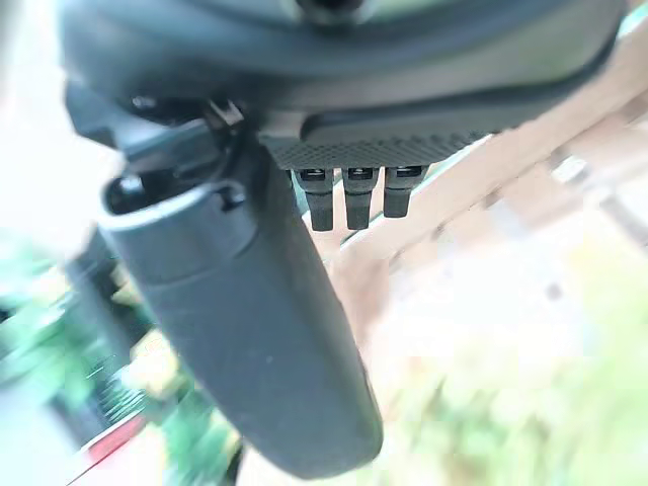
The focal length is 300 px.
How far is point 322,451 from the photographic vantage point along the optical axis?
0.085 meters

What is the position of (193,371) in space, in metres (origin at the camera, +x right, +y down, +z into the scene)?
(-0.028, 0.026, 0.066)

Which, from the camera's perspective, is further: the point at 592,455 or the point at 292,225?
the point at 592,455

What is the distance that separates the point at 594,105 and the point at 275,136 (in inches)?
10.18

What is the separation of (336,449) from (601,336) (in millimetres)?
172

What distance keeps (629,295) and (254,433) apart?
0.683 feet

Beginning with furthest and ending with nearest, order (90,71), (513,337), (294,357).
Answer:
(513,337), (294,357), (90,71)

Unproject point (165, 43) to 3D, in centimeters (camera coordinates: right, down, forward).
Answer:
(-2.2, -2.9, 4.3)

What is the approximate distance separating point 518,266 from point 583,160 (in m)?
0.089

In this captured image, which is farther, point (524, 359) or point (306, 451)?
point (524, 359)

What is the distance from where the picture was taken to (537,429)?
16.3 centimetres

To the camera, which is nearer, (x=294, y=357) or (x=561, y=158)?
(x=294, y=357)

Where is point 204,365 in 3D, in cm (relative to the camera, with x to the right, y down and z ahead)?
(-2.6, 2.5, 6.5)

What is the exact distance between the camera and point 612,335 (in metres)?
0.163

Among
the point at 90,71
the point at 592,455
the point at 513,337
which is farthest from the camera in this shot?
the point at 513,337

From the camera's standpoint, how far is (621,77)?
0.631ft

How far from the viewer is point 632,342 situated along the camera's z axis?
0.155m

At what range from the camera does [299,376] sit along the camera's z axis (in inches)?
2.80

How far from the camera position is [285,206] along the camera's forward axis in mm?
62

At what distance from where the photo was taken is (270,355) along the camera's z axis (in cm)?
6.7

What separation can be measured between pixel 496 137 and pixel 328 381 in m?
0.224

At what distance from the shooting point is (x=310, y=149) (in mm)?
67
